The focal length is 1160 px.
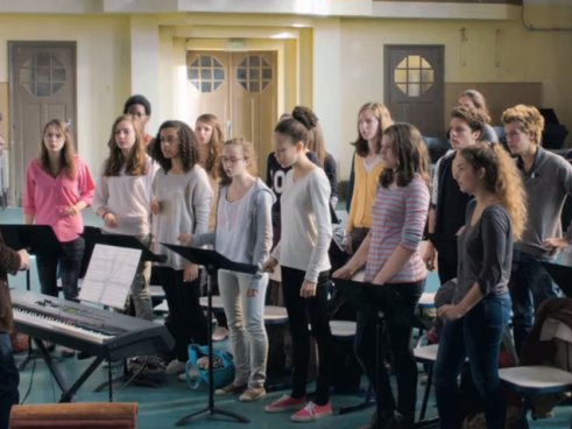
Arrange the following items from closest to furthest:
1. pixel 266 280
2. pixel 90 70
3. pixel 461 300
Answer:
1. pixel 461 300
2. pixel 266 280
3. pixel 90 70

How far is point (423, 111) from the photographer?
65.1 feet

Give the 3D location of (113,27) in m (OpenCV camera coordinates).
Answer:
(-2.79, -3.02, 18.78)

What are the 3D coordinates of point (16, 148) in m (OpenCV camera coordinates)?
(-4.33, -1.06, 18.69)

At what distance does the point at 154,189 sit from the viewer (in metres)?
7.55

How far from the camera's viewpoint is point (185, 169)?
743 cm

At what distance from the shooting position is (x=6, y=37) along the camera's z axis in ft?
61.0

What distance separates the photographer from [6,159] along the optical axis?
60.9ft

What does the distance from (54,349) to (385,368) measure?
10.4ft

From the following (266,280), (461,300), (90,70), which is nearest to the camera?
(461,300)

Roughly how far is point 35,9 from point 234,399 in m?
12.2

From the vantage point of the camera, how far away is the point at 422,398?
733 cm

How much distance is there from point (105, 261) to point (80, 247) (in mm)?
2217

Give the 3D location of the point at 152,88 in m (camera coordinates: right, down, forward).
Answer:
(-2.14, -2.02, 18.56)

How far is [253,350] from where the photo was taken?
711cm

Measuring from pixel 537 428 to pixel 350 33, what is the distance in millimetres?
13549

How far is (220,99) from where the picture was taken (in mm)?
19447

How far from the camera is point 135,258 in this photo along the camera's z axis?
5911mm

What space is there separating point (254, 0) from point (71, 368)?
10.7 m

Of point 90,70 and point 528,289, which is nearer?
point 528,289

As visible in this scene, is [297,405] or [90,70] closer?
[297,405]

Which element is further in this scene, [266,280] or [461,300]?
[266,280]

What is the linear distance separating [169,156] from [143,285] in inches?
37.8
